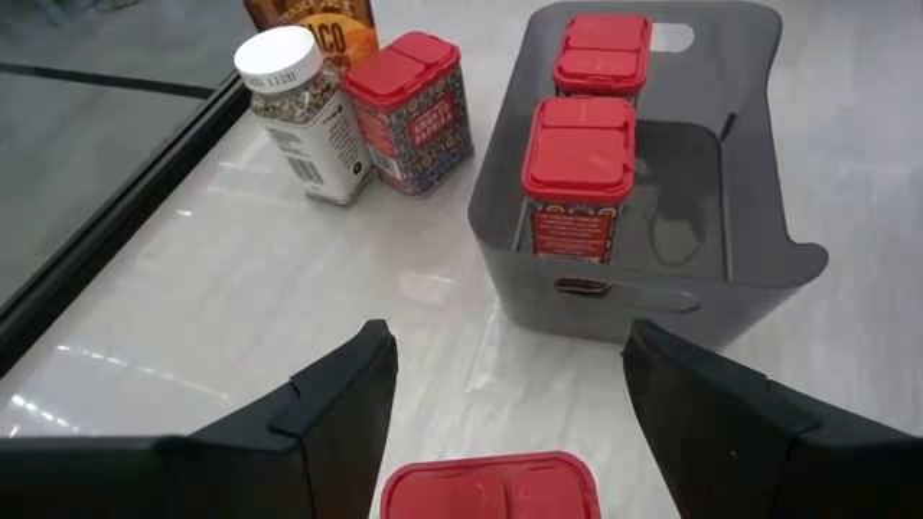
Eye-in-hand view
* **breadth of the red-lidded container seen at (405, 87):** 7.5 cm
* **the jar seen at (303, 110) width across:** 5.5 cm
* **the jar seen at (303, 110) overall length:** 11.9 cm
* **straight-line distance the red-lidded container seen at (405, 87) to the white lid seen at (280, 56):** 7.5 cm
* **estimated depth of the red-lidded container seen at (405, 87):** 29.1 cm
